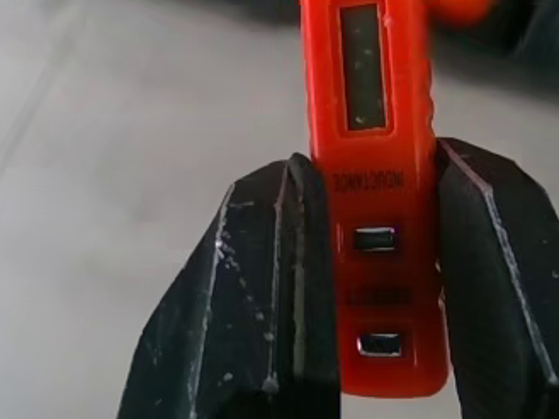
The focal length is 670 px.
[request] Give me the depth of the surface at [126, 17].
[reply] I'd estimate 0.216 m.
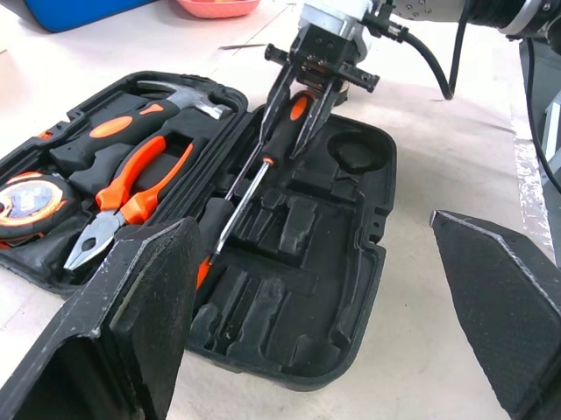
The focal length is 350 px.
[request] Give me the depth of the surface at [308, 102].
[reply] I'd estimate 0.278 m.
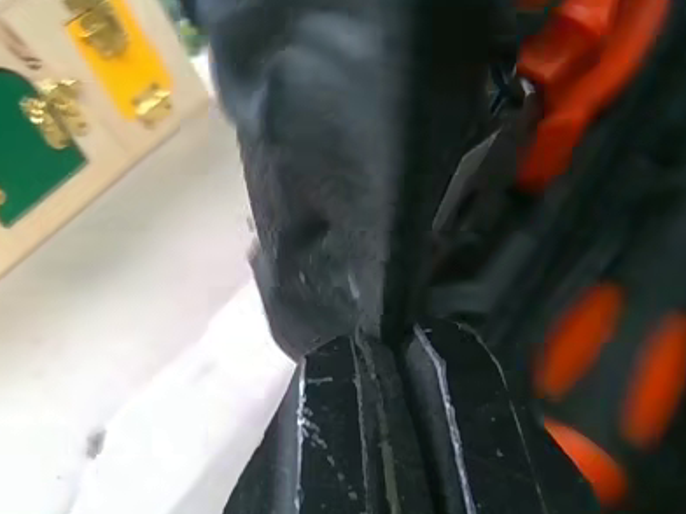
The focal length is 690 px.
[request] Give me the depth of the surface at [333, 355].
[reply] I'd estimate 0.076 m.
